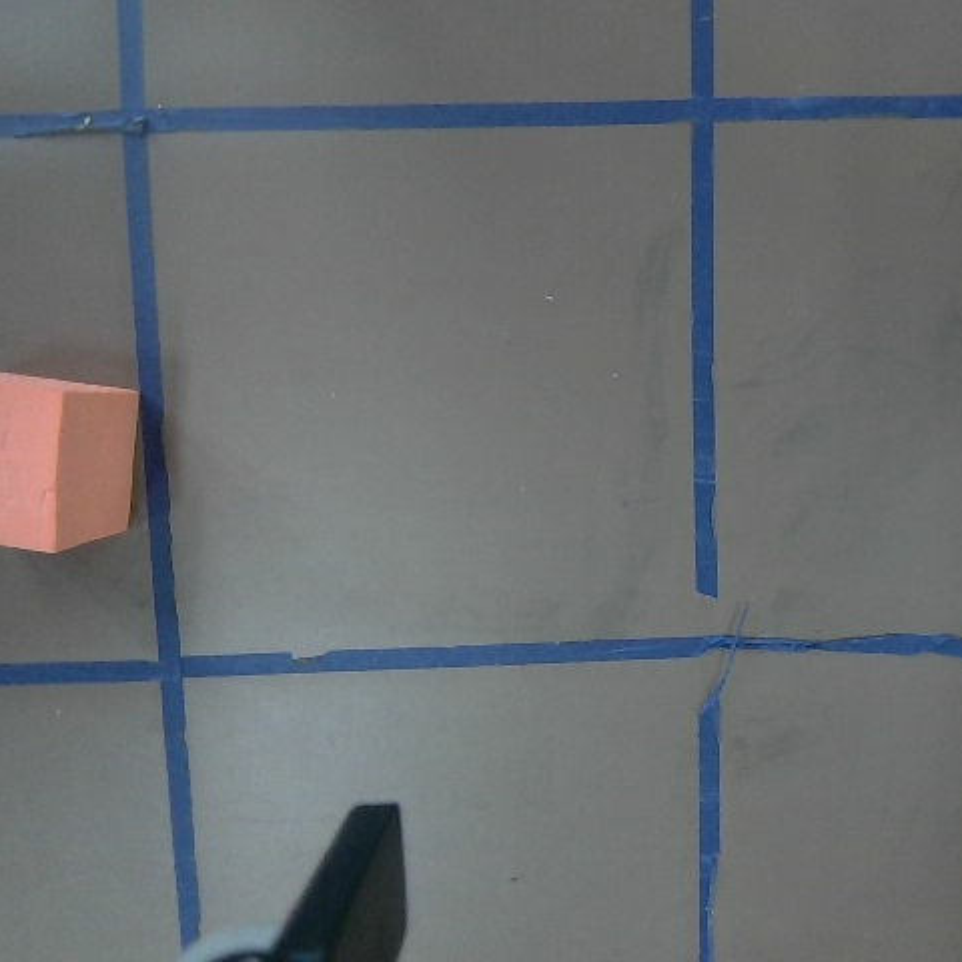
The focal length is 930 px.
Still short of the orange block after the jaws advance 130 millimetres straight ahead? yes
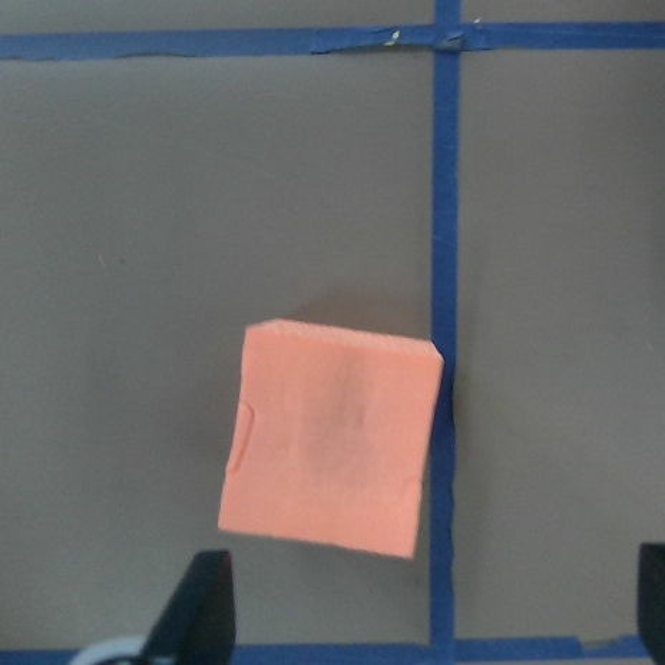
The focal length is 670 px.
Still short of the orange block after the jaws advance 20 millimetres straight ahead? yes
